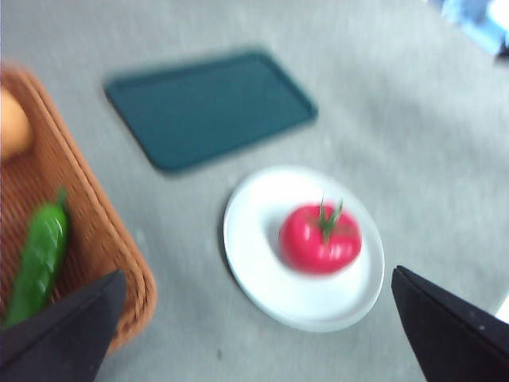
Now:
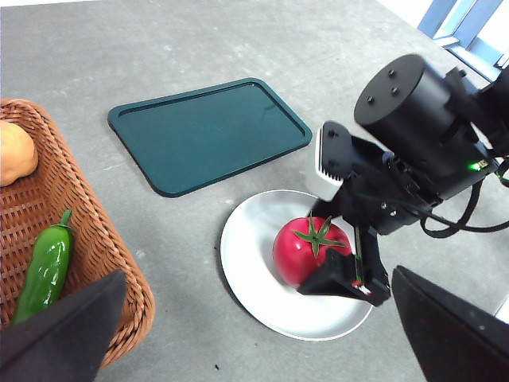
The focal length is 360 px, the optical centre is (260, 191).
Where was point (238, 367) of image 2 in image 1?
[241, 354]
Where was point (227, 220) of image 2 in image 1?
[230, 200]
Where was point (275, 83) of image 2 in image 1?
[282, 56]
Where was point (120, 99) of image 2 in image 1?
[118, 70]
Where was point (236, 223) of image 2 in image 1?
[240, 205]
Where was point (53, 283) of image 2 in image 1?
[50, 267]
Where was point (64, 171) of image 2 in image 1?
[61, 149]
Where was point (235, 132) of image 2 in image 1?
[240, 108]
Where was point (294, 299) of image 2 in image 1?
[300, 285]
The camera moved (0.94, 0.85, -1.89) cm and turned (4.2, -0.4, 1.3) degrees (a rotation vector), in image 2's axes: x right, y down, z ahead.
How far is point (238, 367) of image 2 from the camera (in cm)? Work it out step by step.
Same point in image 1: (241, 354)
Lens distortion: small
Corrected for the turn = (241, 354) rotated by (-4.2, 0.4, -1.3) degrees = (247, 387)
Parallax in y = 387 - 367 = 20 px
Pixels from centre = 387 - 191 = 196 px
Depth = (focal length * move down - pixels from centre * move ahead) / parallax = (360 * 0.85 - 196 * (-1.89)) / 20 = (306 - (-370.44)) / 20 = 676.44 / 20 = 33.8 cm
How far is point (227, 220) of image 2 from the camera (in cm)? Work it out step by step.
Same point in image 1: (230, 200)
Lens distortion: small
Corrected for the turn = (230, 200) rotated by (-4.2, 0.4, -1.3) degrees = (233, 227)
Parallax in y = 227 - 220 = 7 px, too small to triangulate
Depth by eye: about 44.0 cm
